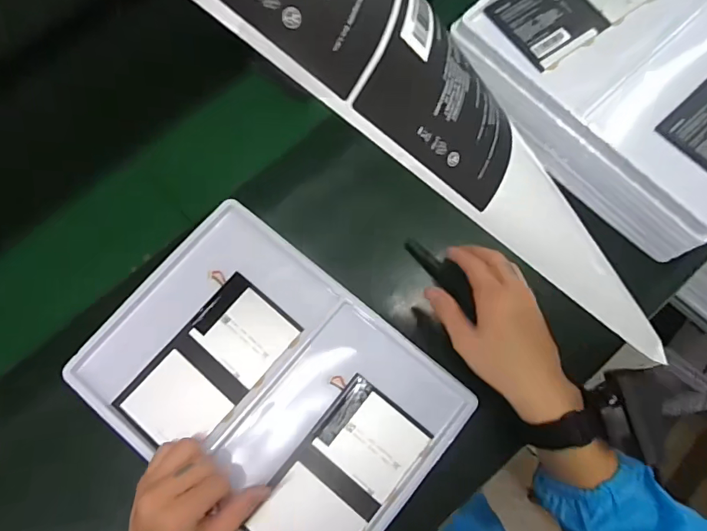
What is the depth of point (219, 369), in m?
0.426
